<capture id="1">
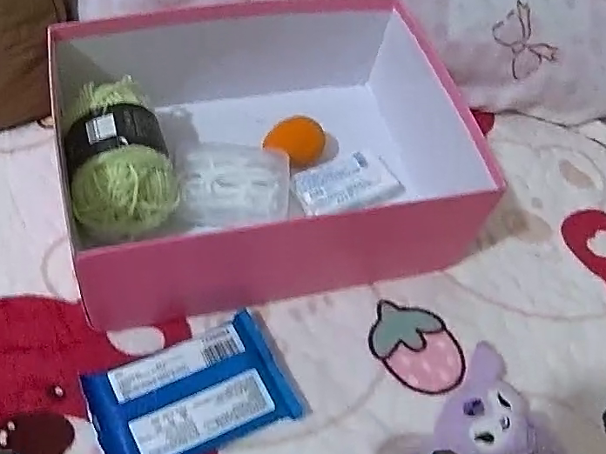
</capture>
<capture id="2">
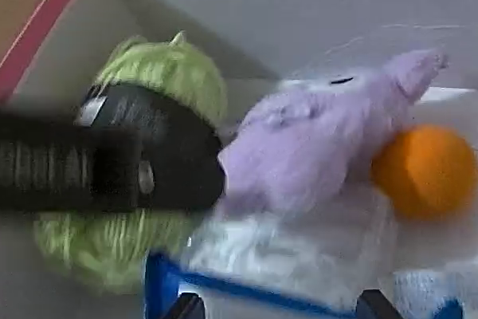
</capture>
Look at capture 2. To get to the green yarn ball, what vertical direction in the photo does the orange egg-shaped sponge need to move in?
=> Down.
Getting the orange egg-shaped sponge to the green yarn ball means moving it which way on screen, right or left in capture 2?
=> Left.
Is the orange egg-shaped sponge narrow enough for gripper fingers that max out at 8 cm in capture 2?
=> Yep.
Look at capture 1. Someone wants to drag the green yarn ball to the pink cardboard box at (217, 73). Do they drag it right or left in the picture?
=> Right.
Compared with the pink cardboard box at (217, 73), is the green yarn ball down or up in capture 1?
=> Down.
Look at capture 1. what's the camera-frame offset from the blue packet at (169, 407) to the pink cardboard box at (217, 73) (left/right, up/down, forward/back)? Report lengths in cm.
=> 3.1 cm right, 26.0 cm up, 11.2 cm forward.
